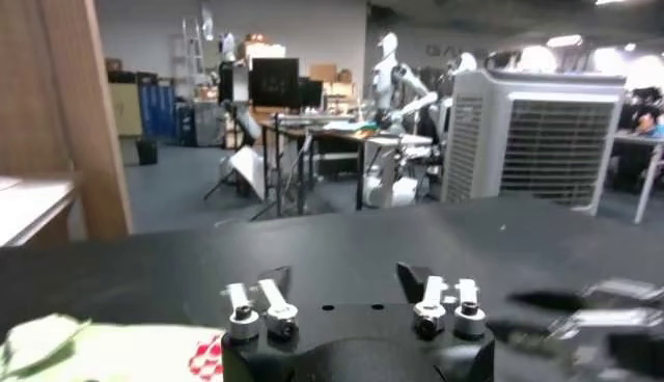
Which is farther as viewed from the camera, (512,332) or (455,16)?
(455,16)

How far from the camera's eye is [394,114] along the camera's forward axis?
2754 mm

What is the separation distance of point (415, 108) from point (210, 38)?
607.5 cm

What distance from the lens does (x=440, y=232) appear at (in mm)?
656

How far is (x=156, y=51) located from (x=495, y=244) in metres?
8.042

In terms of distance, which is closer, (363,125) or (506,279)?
(506,279)

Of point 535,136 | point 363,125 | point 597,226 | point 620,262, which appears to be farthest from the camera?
point 363,125

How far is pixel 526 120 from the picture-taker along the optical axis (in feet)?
4.299

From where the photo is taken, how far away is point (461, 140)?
5.145ft

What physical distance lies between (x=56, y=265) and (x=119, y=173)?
532 millimetres

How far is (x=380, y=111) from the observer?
9.740 ft

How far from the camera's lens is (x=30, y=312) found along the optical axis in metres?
0.393

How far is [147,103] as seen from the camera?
6905mm

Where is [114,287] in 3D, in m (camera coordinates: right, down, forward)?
(-0.290, 0.126, 0.449)

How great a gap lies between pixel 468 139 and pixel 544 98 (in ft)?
1.063

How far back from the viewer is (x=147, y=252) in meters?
0.542

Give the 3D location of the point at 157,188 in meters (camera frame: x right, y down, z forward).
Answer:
(-1.925, -0.040, 3.719)

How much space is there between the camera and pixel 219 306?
417 millimetres

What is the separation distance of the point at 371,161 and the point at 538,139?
235.8 centimetres

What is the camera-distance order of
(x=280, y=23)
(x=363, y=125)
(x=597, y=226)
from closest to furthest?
(x=597, y=226) < (x=363, y=125) < (x=280, y=23)

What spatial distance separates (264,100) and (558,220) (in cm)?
193.0

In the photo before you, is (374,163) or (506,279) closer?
(506,279)

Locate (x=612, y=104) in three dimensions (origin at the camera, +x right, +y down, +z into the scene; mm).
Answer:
(1097, -343, 1322)
